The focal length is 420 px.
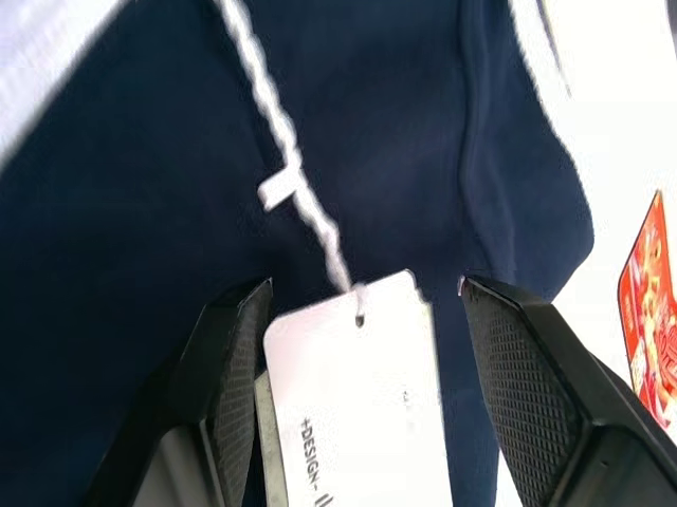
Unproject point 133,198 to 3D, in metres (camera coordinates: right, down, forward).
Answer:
(-0.043, -0.012, 0.090)

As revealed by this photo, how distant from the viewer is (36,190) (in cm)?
8.1

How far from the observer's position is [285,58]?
0.350 ft

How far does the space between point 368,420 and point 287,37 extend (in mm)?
101

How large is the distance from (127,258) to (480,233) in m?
0.111

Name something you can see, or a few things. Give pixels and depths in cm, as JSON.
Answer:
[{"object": "white paper tag", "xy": [355, 401], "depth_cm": 10.5}]

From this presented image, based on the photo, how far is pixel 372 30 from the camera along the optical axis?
0.119 m

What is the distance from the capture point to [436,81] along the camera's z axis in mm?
133

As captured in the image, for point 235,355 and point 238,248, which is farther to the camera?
point 238,248

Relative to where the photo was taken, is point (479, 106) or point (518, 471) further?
point (479, 106)

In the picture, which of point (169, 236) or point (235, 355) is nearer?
point (235, 355)

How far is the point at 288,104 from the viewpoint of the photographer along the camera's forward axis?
10.9cm

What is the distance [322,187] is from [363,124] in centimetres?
2.2

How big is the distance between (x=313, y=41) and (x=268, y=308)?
7.1 cm

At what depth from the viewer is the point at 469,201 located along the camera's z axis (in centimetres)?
14.0

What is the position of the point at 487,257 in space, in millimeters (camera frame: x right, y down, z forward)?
(55, 1, 148)

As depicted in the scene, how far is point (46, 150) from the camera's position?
0.267 feet

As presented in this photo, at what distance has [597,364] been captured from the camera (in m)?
0.064
